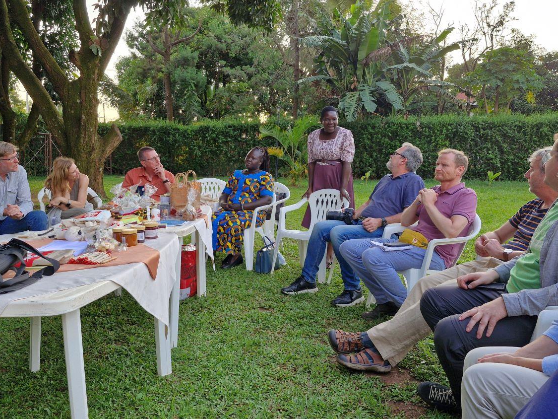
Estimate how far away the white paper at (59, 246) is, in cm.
262.3
